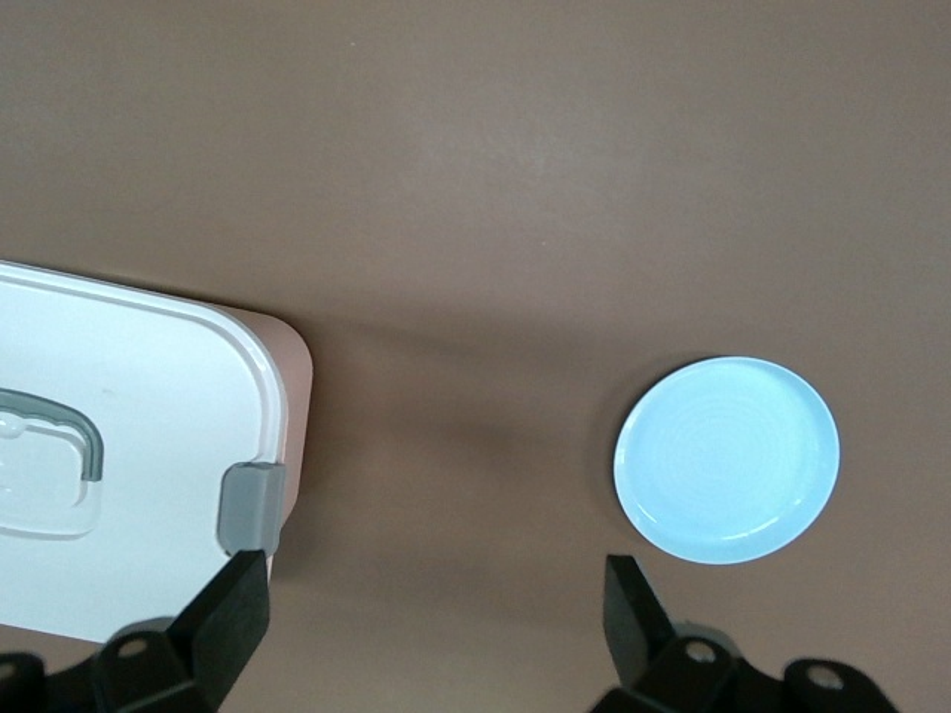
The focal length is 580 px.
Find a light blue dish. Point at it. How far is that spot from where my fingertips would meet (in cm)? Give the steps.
Where the fingertips would meet: at (441, 568), depth ≈ 16.4 cm
Light blue dish: at (728, 449), depth ≈ 49.1 cm
Ahead = object depth − fingertip depth = 49.1 − 16.4 = 32.7 cm
Right of the fingertips ≈ 22.5 cm
Down from the fingertips ≈ 1.8 cm
Total distance = √(ahead² + right² + down²) = √(32.7² + 22.5² + 1.8²) = 39.7 cm
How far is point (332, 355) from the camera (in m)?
0.49
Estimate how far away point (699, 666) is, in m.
0.10
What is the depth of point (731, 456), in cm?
49.2
